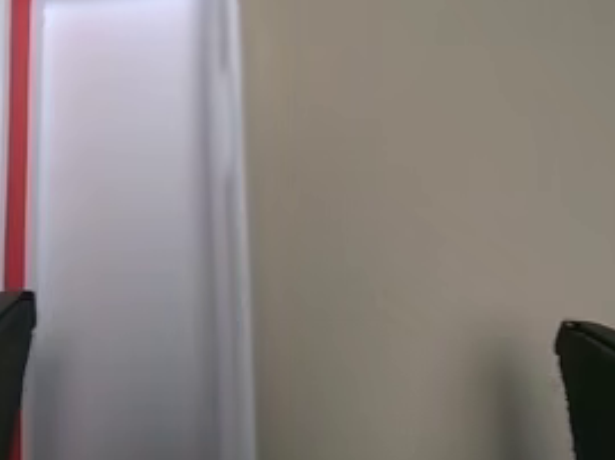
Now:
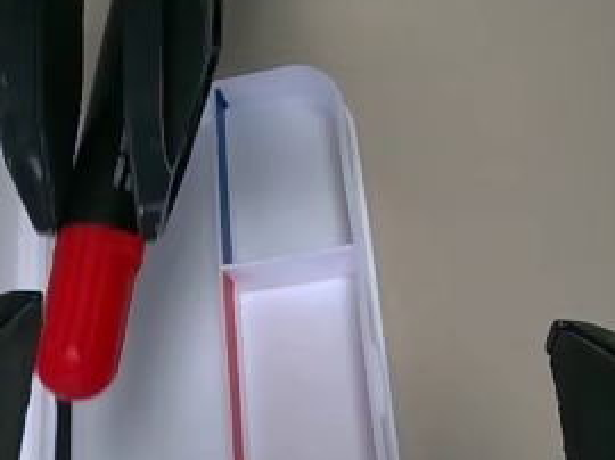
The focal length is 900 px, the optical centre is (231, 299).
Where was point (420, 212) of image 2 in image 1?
out of view
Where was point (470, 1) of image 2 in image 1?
out of view
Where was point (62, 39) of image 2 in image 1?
out of view
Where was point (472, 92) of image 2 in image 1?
out of view
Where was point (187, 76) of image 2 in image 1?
out of view
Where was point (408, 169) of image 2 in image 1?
out of view
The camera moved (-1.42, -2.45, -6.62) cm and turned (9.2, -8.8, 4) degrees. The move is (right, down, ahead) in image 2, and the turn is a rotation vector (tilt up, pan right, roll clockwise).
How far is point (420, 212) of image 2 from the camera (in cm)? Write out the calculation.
Match in image 1: out of view, so can't triangulate
Depth ≈ 24.2 cm
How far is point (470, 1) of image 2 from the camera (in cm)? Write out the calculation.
Match in image 1: out of view, so can't triangulate
Depth ≈ 26.3 cm
